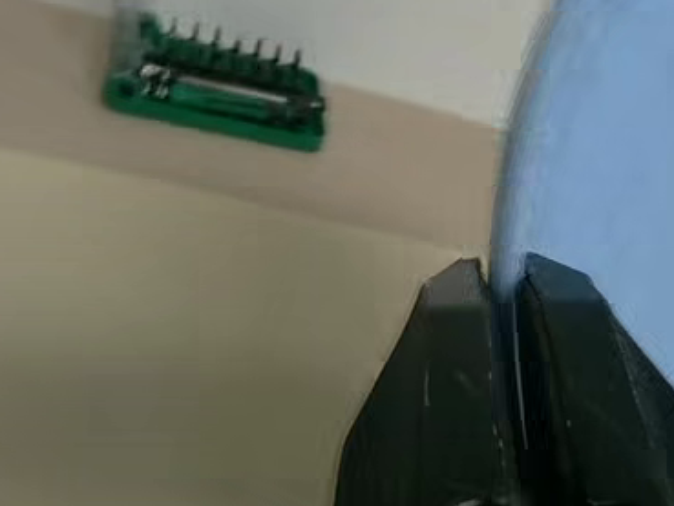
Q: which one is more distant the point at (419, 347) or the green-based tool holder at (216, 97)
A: the green-based tool holder at (216, 97)
